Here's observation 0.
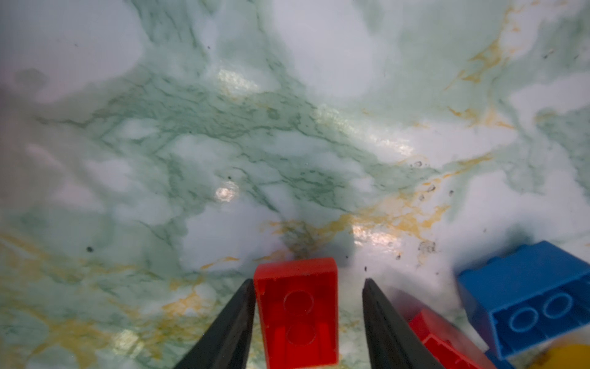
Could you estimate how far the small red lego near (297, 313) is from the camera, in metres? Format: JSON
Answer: {"value_m": 0.085}
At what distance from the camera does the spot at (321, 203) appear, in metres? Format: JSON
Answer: {"value_m": 0.097}
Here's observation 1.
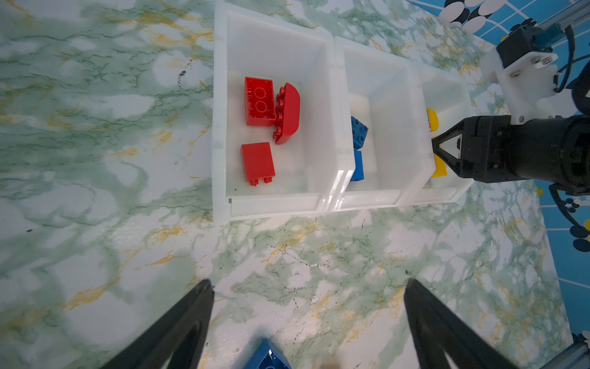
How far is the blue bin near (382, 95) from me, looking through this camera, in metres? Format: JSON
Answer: {"value_m": 0.304}
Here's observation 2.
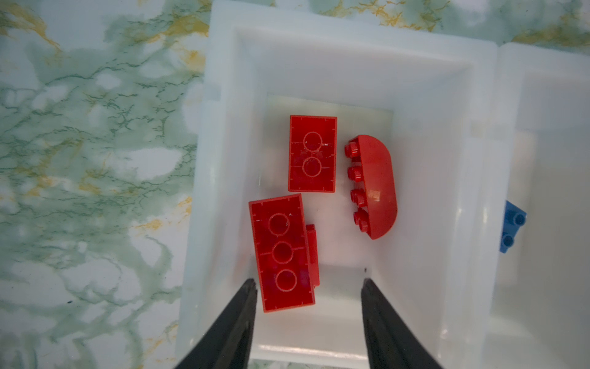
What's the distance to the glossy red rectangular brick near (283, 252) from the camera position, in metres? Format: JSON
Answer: {"value_m": 0.126}
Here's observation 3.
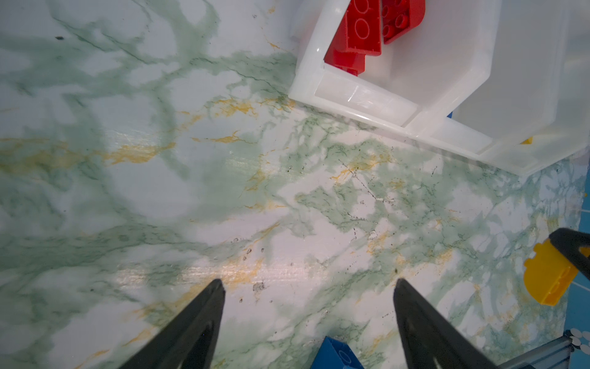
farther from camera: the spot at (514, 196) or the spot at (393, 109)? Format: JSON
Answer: {"value": "spot at (514, 196)"}
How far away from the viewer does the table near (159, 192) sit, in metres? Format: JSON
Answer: {"value_m": 0.138}
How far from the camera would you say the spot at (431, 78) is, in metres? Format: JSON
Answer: {"value_m": 0.171}
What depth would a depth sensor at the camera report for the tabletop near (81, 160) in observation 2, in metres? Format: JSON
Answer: {"value_m": 0.159}
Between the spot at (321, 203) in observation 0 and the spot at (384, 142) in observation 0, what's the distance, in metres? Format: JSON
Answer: {"value_m": 0.038}
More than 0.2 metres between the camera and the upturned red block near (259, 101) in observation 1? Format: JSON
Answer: {"value": true}
